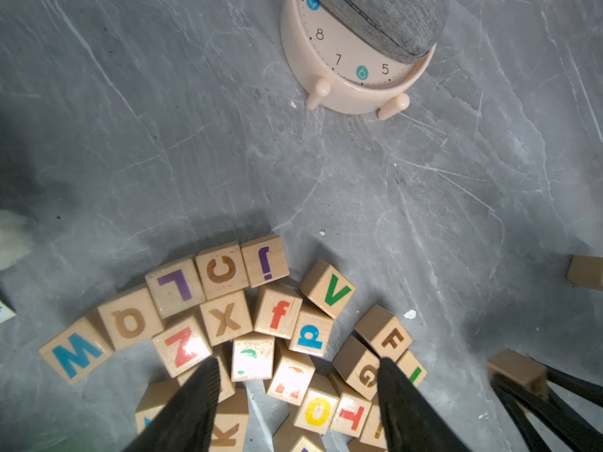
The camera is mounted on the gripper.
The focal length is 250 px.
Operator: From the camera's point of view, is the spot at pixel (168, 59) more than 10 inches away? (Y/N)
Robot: N
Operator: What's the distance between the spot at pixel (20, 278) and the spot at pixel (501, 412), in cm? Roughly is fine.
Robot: 46 centimeters
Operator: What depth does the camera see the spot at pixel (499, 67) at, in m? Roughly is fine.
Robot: 0.27 meters
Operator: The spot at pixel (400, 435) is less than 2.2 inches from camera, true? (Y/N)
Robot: N
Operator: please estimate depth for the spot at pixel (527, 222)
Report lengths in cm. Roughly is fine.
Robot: 28 centimeters
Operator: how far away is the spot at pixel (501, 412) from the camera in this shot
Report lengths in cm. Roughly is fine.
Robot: 28 centimeters
